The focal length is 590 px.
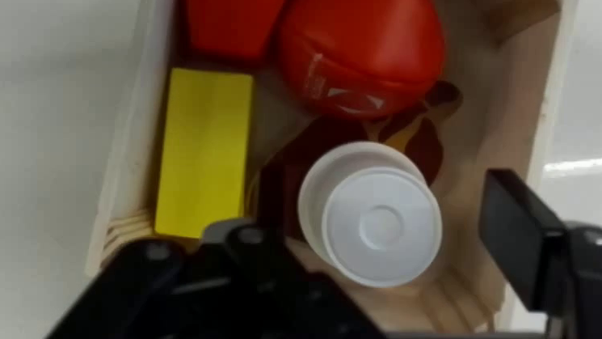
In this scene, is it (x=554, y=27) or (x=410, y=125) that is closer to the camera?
(x=554, y=27)

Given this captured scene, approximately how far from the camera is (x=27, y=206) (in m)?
0.25

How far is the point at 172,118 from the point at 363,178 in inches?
2.93

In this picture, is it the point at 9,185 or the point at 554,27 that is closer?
the point at 554,27

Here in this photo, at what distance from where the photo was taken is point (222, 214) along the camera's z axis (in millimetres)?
214

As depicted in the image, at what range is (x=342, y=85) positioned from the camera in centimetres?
19.7

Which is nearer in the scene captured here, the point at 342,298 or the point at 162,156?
the point at 342,298

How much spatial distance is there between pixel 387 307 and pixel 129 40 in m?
0.15

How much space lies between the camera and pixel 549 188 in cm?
24.5

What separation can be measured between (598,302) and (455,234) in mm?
144

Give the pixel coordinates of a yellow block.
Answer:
[206, 154]

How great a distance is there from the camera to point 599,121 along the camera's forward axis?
24.3 centimetres

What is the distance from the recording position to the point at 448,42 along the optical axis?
23.8 centimetres

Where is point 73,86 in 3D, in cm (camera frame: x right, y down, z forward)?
(-9.5, -3.5, 24.3)

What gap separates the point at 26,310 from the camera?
9.76 inches

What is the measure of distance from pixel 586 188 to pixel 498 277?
0.218ft

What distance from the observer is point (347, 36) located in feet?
0.62

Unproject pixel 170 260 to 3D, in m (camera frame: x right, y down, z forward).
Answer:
(-0.025, 0.017, 0.113)
